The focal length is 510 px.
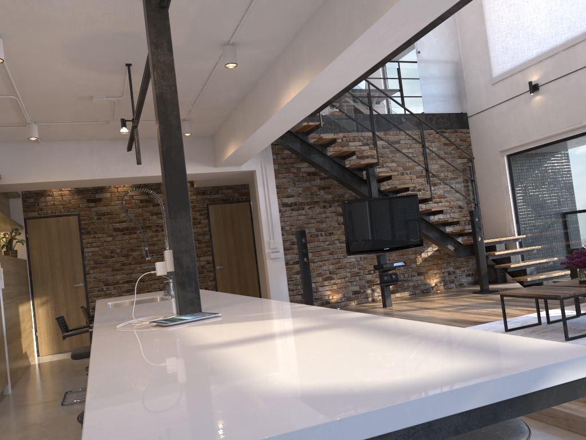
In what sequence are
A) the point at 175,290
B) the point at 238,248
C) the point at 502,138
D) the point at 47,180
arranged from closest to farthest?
the point at 175,290 → the point at 47,180 → the point at 502,138 → the point at 238,248

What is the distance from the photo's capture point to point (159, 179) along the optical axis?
7.19m

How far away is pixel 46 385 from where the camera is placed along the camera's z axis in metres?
5.55

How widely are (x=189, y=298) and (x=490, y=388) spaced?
1702 millimetres

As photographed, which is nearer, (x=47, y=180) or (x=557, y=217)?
(x=47, y=180)

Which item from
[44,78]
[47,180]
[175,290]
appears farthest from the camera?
[47,180]

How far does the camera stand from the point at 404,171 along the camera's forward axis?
8254 millimetres

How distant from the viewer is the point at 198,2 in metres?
3.42

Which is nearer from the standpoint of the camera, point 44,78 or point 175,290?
point 175,290

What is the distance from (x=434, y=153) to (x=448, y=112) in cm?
170

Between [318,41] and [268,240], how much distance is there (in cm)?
394

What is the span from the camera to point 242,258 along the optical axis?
896cm

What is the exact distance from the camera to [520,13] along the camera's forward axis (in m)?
7.56

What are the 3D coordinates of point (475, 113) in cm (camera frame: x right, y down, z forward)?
(310, -194, 864)

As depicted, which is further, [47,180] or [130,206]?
[130,206]

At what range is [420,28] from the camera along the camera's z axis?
3.19 meters

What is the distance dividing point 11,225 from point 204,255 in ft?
9.78

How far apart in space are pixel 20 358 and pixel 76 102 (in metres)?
3.34

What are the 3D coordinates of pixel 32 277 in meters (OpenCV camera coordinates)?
(-3.98, 0.76, 7.76)

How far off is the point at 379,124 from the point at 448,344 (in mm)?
6292

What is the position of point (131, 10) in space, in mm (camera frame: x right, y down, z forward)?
(-1089, -1462, 3419)

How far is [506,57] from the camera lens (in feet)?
25.8

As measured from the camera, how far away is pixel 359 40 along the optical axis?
10.7ft
